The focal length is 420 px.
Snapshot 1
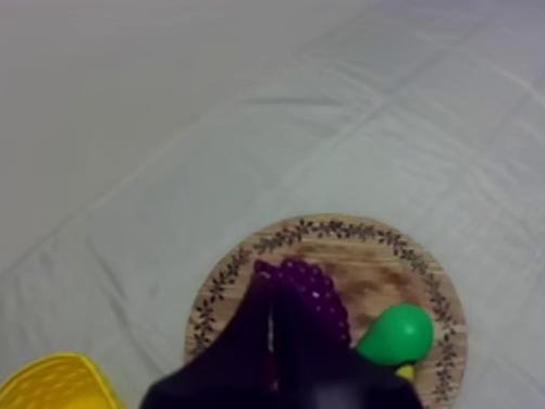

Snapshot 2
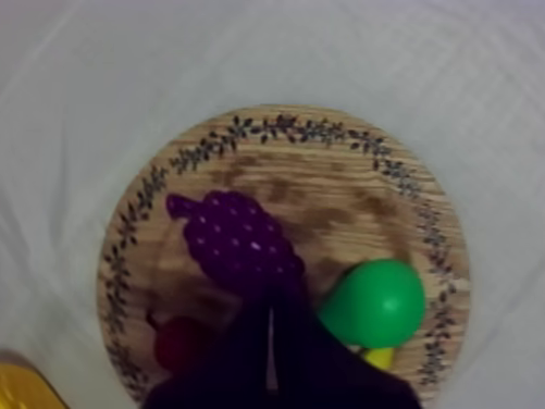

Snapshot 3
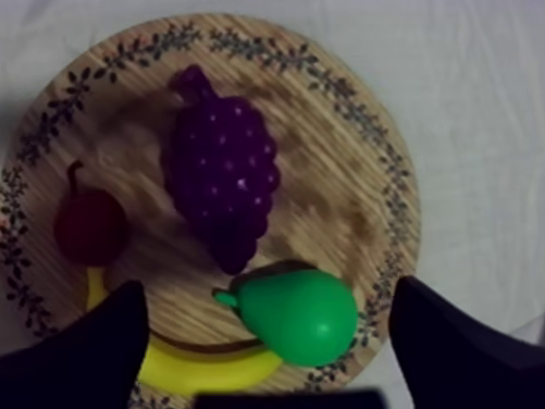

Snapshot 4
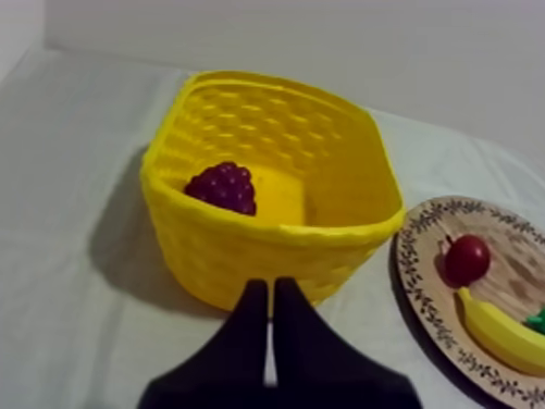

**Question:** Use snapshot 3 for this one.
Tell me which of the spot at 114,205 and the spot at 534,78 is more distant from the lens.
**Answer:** the spot at 534,78

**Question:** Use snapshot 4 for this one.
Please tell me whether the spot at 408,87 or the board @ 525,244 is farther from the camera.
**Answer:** the spot at 408,87

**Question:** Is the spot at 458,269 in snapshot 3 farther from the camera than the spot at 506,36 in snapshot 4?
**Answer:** no

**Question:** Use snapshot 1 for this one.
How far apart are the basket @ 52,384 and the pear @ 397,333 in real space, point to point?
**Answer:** about 38.7 centimeters

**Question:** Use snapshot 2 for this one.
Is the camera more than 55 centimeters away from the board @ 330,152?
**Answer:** no

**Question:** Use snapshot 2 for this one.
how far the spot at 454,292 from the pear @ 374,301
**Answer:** about 9.0 centimeters

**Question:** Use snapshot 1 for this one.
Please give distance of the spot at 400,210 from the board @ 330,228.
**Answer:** about 10.3 centimeters

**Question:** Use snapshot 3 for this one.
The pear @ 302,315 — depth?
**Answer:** about 26.3 centimeters

